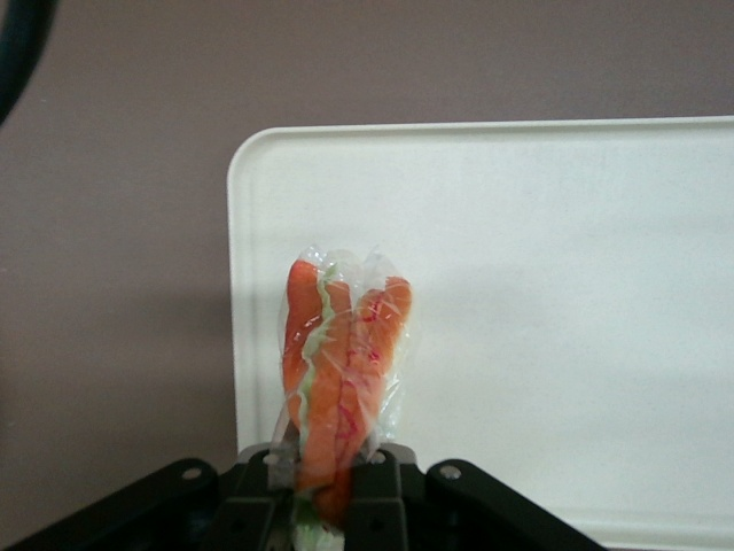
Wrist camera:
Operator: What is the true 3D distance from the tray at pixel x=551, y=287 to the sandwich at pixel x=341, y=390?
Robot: 7.9 inches
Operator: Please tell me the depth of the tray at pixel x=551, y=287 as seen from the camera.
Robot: 11.1 inches
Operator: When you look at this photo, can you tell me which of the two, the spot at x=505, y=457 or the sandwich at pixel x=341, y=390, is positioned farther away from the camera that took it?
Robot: the spot at x=505, y=457
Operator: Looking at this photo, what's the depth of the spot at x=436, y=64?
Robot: 10.8 inches
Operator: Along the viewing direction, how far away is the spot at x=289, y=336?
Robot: 6.1 inches
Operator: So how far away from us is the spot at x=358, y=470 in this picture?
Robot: 4.4 inches
